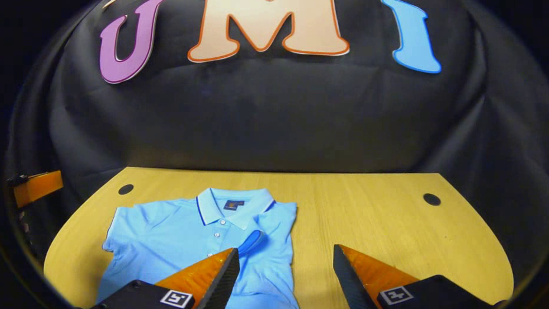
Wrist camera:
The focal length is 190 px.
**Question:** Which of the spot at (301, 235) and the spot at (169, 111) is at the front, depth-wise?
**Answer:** the spot at (301, 235)

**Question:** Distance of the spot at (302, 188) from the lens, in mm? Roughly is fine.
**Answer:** around 440 millimeters

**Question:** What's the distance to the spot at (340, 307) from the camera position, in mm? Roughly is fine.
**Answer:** around 160 millimeters

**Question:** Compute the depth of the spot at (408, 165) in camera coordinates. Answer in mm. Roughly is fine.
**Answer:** around 475 millimeters

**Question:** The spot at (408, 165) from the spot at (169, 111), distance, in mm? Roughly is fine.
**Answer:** around 710 millimeters

